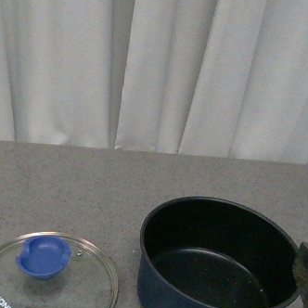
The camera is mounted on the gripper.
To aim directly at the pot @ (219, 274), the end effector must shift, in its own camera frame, down.
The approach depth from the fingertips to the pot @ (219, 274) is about 26.6 cm.
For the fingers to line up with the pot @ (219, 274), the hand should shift 13.6 cm right.
